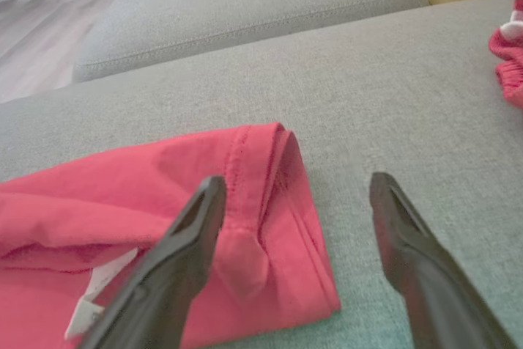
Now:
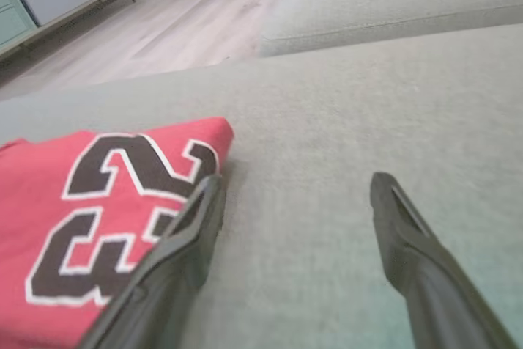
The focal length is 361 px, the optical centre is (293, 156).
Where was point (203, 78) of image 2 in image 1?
out of view
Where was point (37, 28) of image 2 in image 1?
out of view
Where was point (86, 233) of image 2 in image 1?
out of view
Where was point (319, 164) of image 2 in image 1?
hidden
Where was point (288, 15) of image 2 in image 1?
[98, 38]
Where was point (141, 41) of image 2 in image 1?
out of view
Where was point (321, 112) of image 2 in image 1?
[77, 143]
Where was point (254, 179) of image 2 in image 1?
out of view
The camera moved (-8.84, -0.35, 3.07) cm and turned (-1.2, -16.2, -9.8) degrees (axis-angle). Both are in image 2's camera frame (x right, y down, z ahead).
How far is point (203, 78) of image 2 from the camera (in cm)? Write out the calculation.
Match in image 1: out of view, so can't triangulate
Depth by eye ≈ 35.9 cm
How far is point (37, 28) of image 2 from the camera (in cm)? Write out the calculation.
Match in image 1: out of view, so can't triangulate
Depth by eye ≈ 201.2 cm
